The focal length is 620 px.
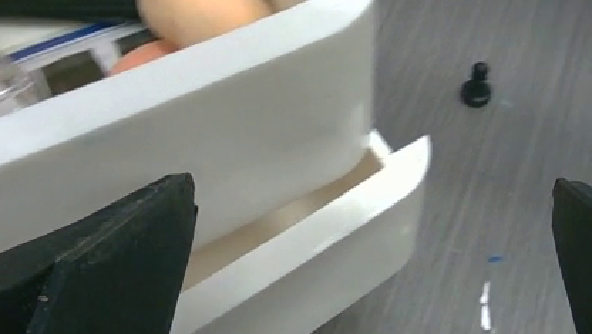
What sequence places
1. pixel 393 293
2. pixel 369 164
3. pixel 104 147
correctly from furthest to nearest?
1. pixel 393 293
2. pixel 369 164
3. pixel 104 147

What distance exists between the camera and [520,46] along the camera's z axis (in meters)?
0.426

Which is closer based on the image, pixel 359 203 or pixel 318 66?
pixel 318 66

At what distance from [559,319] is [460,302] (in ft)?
0.178

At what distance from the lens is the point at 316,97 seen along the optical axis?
0.578 ft

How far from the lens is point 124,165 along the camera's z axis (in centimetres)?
15.9

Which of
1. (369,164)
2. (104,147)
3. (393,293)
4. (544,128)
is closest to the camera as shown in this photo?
(104,147)

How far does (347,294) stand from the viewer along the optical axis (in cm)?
26.2

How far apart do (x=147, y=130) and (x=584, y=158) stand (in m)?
0.308

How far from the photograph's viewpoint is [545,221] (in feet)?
1.159

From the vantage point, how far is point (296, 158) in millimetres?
196

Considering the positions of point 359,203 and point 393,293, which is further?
point 393,293

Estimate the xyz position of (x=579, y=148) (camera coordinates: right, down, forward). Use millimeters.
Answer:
(183, -11, 375)

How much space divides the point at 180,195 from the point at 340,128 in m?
0.069

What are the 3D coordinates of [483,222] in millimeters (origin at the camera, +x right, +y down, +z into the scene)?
(112, 33, 358)

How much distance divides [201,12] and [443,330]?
0.218 metres

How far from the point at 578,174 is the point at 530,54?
10.2 centimetres

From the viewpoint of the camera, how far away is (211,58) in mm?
155

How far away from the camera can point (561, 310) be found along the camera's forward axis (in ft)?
1.065

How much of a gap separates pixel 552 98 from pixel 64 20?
0.304 metres

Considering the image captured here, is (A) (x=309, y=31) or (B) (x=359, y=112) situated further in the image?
(B) (x=359, y=112)

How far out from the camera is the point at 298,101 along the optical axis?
0.570 feet

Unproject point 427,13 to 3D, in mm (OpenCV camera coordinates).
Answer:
(101, -117, 453)
